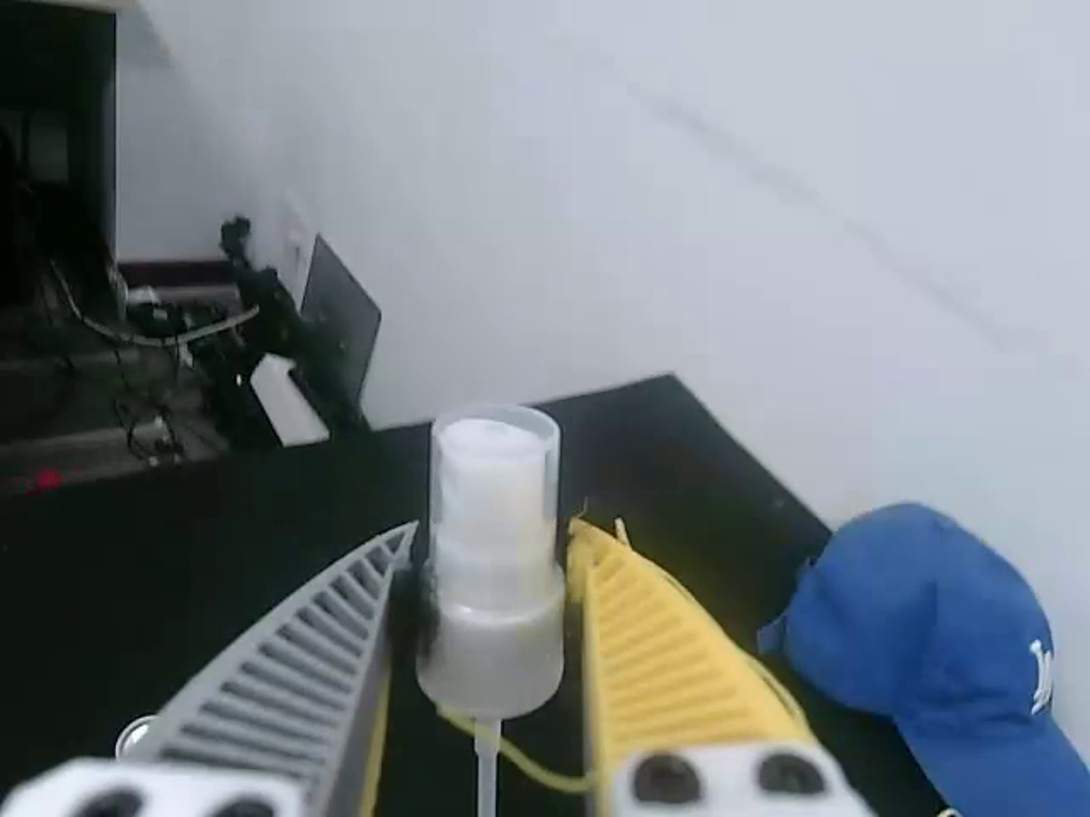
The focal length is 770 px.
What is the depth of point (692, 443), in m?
0.754
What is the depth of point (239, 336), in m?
1.888
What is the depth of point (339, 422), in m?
1.512
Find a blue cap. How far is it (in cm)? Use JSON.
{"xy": [913, 625], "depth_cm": 51.8}
